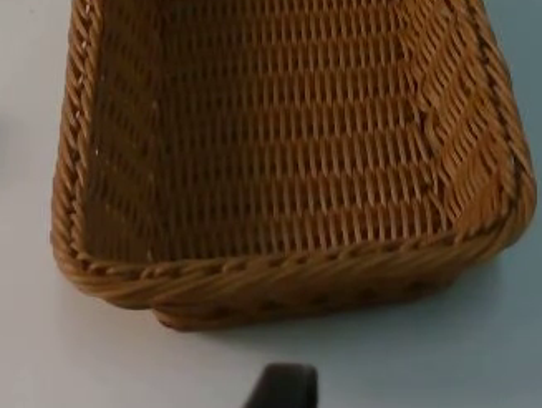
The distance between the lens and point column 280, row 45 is 22 inches.
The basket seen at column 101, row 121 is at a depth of 18 inches.
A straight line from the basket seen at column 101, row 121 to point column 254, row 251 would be 4 inches long.
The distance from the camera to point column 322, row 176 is 20 inches.
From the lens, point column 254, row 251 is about 19 inches away.
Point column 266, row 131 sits 20 inches from the camera.
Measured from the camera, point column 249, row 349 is 18 inches away.
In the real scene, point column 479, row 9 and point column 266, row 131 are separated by 5 inches, point to point.
